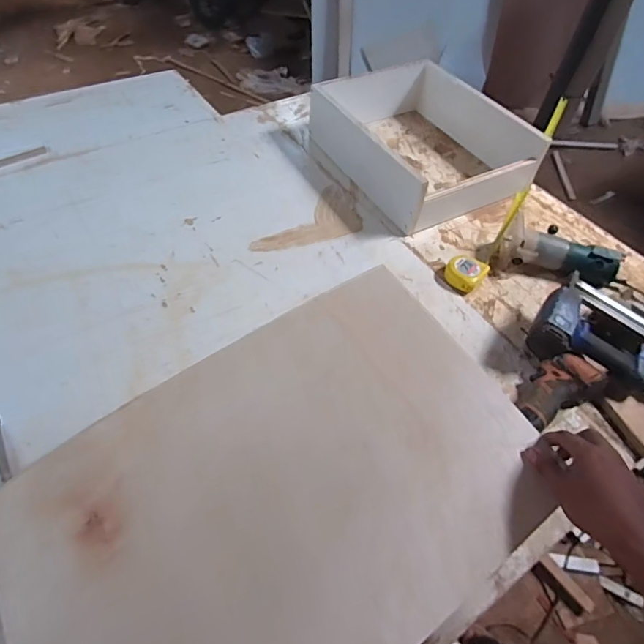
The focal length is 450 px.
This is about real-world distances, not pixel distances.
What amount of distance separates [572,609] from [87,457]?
1342 mm

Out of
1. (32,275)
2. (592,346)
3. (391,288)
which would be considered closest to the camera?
(391,288)

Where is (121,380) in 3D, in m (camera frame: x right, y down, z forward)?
(-0.328, 0.091, 0.742)

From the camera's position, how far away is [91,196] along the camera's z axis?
3.224 feet

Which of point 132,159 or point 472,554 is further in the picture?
point 132,159

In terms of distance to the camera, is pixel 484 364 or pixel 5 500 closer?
pixel 5 500

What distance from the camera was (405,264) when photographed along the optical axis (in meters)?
0.940

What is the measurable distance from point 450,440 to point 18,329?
72.4 cm

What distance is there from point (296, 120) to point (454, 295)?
0.691 meters

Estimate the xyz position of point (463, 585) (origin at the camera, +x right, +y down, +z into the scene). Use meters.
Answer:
(0.141, 0.259, 0.481)

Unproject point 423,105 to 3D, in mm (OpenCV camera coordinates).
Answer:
(290, -626, 1258)

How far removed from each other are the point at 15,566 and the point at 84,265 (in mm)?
546

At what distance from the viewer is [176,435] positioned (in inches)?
21.36

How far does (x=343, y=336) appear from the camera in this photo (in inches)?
24.20

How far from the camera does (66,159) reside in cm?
107.0

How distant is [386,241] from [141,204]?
547mm

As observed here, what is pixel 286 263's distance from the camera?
3.015 ft

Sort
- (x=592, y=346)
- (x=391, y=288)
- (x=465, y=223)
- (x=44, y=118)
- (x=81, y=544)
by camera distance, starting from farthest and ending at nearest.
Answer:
1. (x=44, y=118)
2. (x=465, y=223)
3. (x=592, y=346)
4. (x=391, y=288)
5. (x=81, y=544)

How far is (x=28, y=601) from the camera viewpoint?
0.464m

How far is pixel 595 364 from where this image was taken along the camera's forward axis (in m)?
0.773

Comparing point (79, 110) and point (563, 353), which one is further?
point (79, 110)

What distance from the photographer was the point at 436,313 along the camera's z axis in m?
0.875

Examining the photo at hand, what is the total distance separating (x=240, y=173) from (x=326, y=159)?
22.4cm
